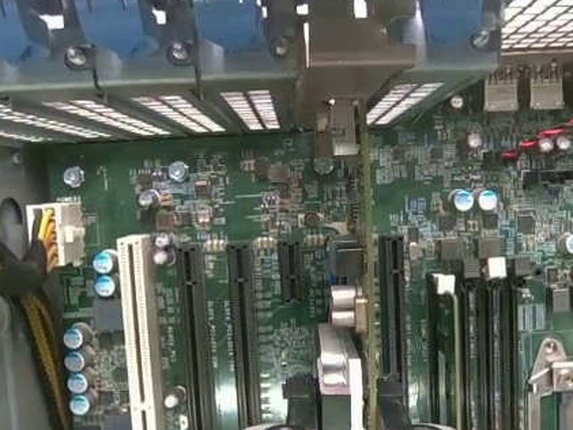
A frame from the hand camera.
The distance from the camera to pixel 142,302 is 8 inches.
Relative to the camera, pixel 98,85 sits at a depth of 4 inches.
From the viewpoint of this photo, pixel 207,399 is 9 inches away.
